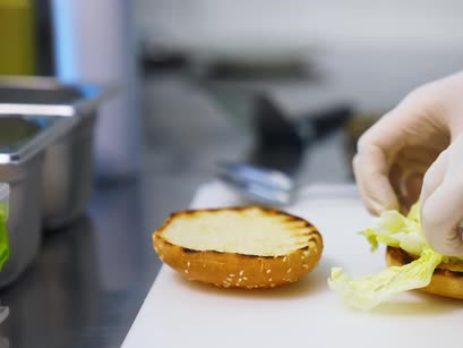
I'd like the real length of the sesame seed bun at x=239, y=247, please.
10.2 centimeters
